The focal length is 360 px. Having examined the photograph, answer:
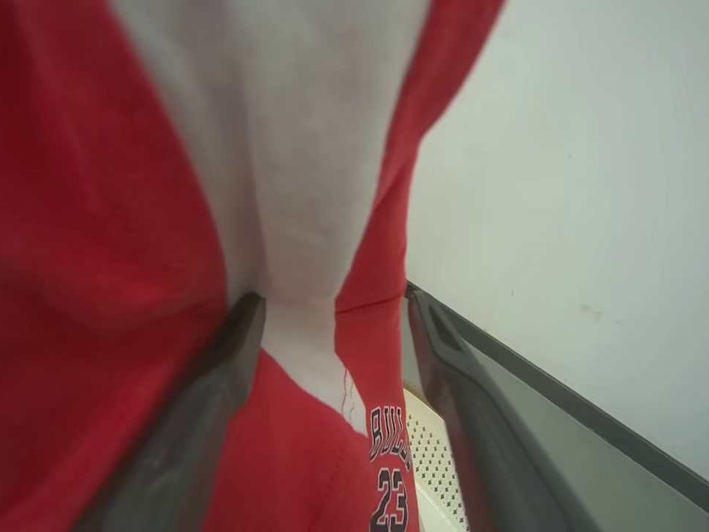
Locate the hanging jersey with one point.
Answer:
[314, 442]

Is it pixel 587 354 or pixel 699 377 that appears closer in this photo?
pixel 699 377

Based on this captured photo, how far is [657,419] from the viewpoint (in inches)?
20.48

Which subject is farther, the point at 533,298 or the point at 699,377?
the point at 533,298

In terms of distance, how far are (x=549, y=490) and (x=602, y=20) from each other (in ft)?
2.02

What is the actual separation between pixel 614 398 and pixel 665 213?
0.30 m

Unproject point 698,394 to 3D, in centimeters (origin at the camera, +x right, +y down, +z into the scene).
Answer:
(46.9, 17.4, 46.9)

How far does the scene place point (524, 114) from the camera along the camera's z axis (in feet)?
1.95

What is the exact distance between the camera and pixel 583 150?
53.4 cm

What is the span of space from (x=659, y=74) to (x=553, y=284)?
31.9cm

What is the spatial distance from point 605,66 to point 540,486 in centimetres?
60.0

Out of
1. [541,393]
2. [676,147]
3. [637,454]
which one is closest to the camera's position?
[676,147]

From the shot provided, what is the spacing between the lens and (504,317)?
2.370ft

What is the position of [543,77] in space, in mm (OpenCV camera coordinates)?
(280, -278, 555)

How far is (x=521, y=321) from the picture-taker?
2.268 ft

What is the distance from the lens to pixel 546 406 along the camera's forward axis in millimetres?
672

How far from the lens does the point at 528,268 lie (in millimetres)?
654

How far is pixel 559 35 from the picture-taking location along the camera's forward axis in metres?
0.52
